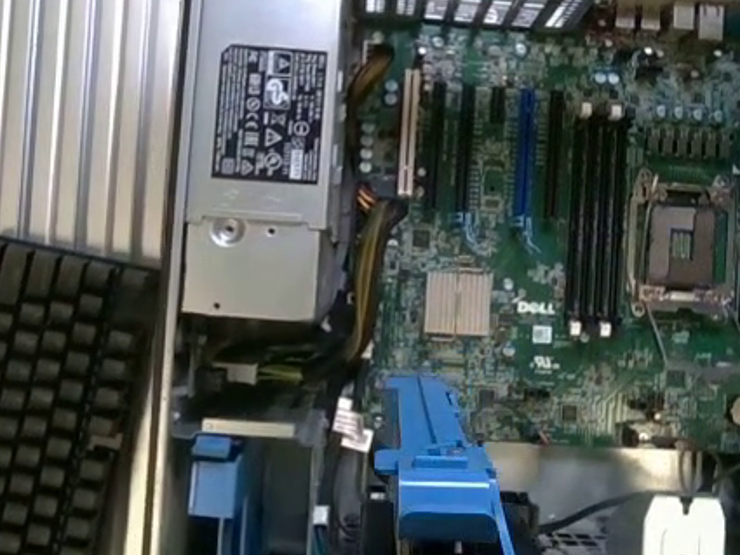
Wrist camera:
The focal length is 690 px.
the spot at pixel (117, 227) distance from viewpoint (cm)	49.0
the spot at pixel (30, 119) depth (cm)	49.4
closer to camera (the spot at pixel (692, 187) vs the spot at pixel (368, 63))	spot at pixel (368, 63)
the spot at pixel (608, 397) distance to camera (cm)	47.1
true distance the spot at pixel (30, 119) to the spot at pixel (561, 14) (cm)	38.0
the spot at pixel (444, 199) observed depth (cm)	47.3
